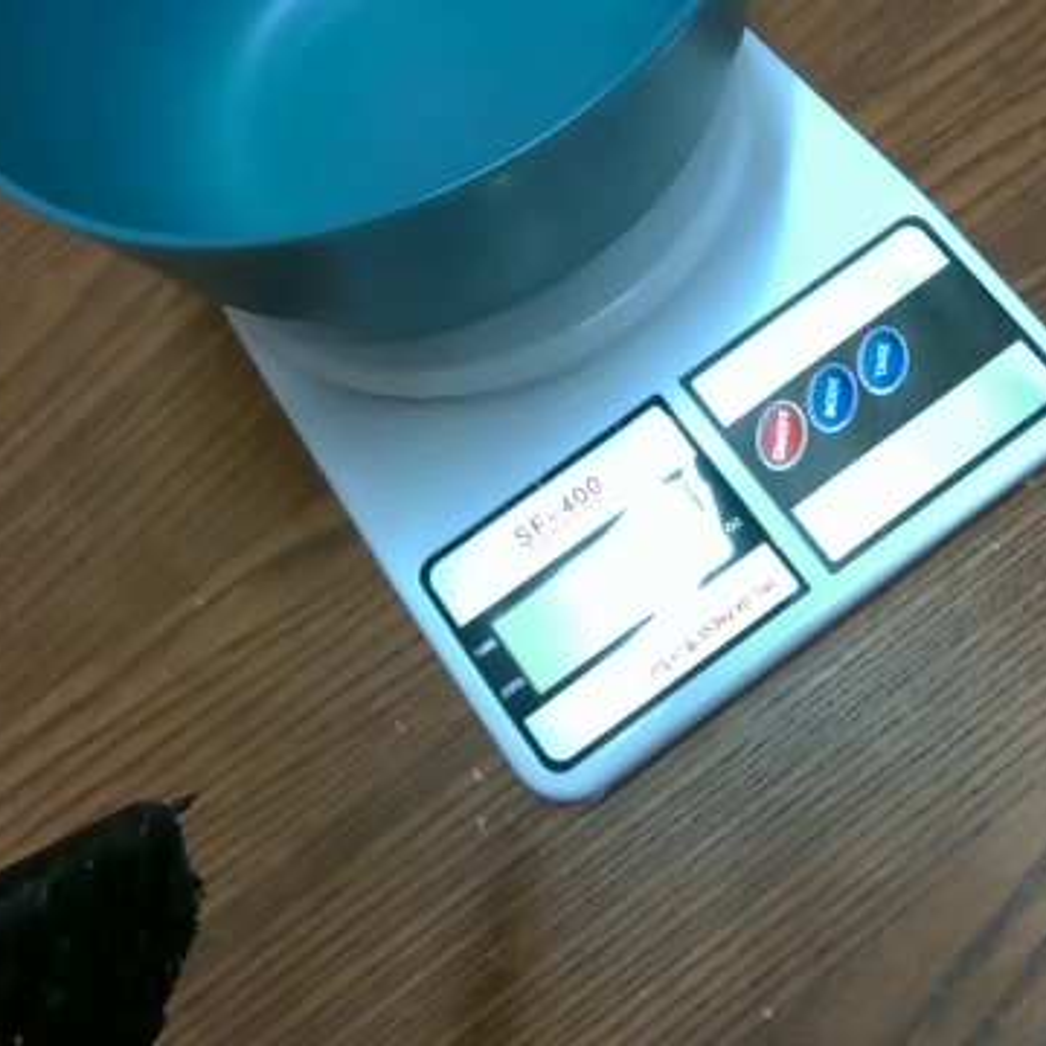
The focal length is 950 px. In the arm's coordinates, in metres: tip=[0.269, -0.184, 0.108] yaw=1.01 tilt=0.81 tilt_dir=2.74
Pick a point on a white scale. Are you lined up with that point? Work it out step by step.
White scale: at (640, 466)
Spot straight below the gripper: (733, 861)
Error right in the image ≈ -0.018 m
Error up in the image ≈ 0.083 m
Image right, in the arm's axes = (cos(yaw), sin(yaw)) = (cos(1.01), sin(1.01)) = (0.532, 0.847)
Image up, in the arm's axes = (-sin(yaw), cos(yaw)) = (-0.847, 0.532)
Move = error right · image right + error up · image up = -0.018 · (0.532, 0.847) + 0.083 · (-0.847, 0.532) = (-0.080, 0.029) m
Goal = tip + move = (0.269, -0.184) + (-0.080, 0.029) = (0.189, -0.155) m
Length of the move = √((-0.080)² + 0.029²) = 0.085 m
Lined up (within 0.02 m)? 0.085 ≥ 0.02, so no
